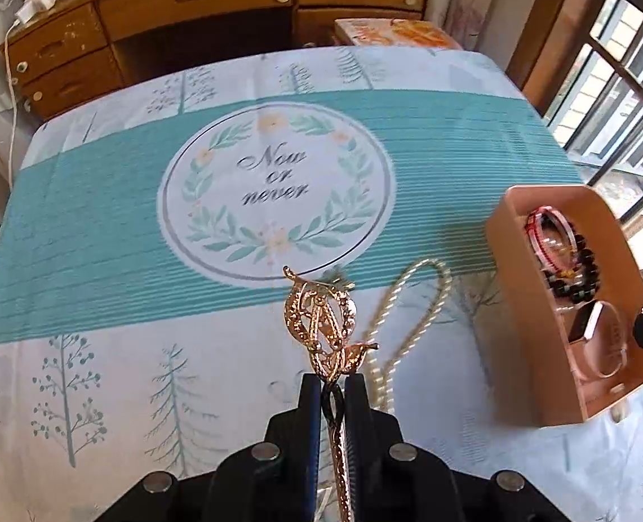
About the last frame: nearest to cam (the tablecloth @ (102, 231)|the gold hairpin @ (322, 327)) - The gold hairpin.
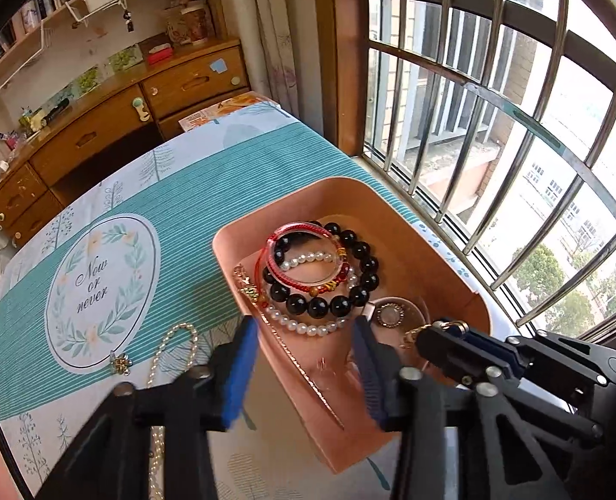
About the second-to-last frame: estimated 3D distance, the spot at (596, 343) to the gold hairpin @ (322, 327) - 252 millimeters.
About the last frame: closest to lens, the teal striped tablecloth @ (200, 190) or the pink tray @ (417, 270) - The pink tray.
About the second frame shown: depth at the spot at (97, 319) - 199 millimeters.
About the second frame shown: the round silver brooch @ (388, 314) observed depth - 178 millimeters.
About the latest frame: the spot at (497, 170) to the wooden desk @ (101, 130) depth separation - 789 millimeters.
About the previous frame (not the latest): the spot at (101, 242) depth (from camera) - 260 millimeters.
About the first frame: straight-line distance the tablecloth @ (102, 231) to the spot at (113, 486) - 212 millimeters.
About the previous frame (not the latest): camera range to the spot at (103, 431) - 190 millimeters.
